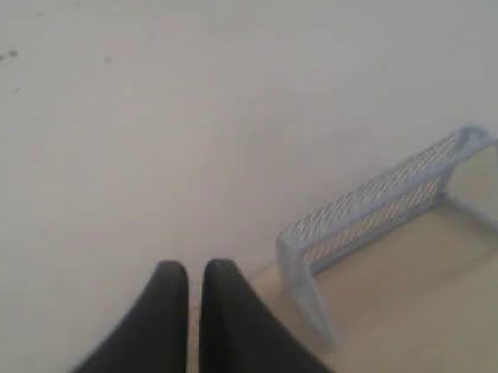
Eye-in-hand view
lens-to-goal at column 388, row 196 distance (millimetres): 467
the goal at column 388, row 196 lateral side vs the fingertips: right
